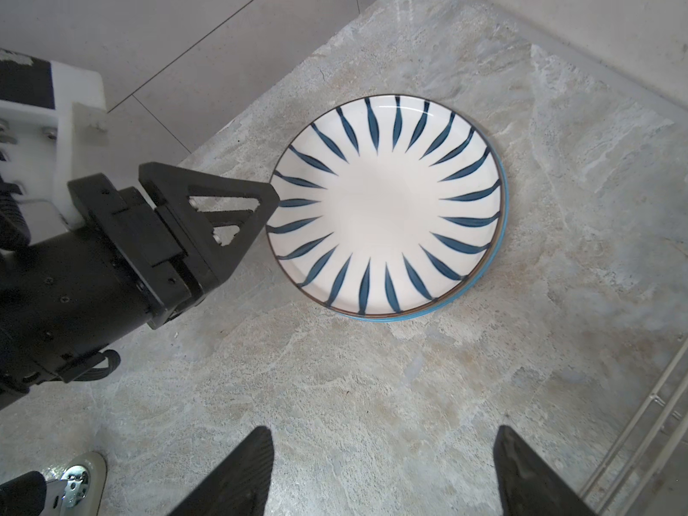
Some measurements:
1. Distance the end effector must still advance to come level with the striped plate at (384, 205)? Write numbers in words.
One hundred ninety-five millimetres.
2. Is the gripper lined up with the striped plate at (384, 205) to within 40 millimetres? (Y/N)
Y.
